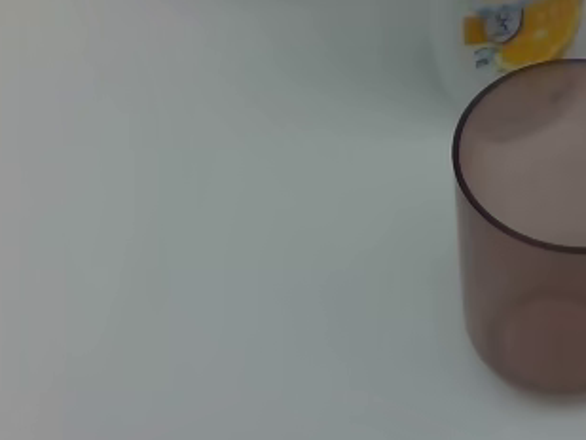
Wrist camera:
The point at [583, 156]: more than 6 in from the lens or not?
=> yes
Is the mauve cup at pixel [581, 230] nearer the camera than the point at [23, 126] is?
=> yes
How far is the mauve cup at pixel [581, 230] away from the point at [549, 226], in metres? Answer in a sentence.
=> A straight line from the mauve cup at pixel [581, 230] to the point at [549, 226] would be 0.010 m long.
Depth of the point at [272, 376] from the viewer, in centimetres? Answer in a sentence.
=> The point at [272, 376] is at a depth of 40.0 cm.
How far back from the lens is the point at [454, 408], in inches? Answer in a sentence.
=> The range from the camera to the point at [454, 408] is 15.2 in.
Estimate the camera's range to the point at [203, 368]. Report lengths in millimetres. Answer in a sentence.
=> From the viewpoint of this photo, the point at [203, 368] is 405 mm away.
